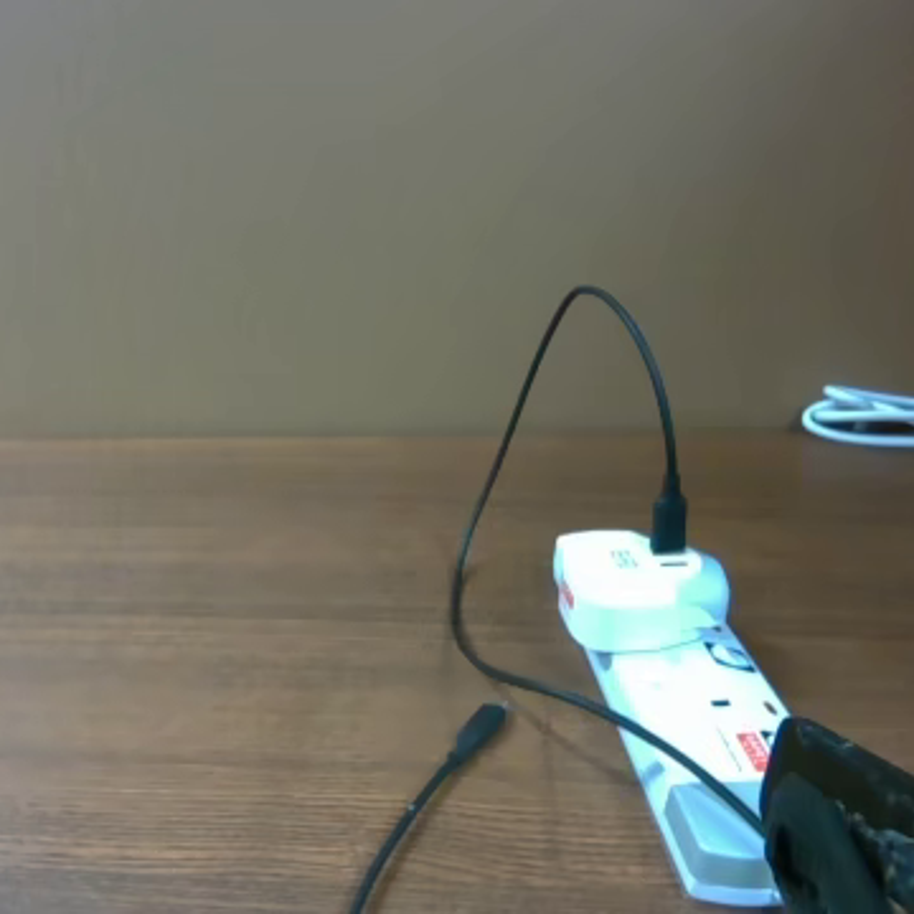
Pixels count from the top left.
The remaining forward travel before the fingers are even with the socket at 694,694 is 18.7 cm.
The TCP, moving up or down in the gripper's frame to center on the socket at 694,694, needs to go 15.1 cm down.
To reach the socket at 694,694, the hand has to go right.
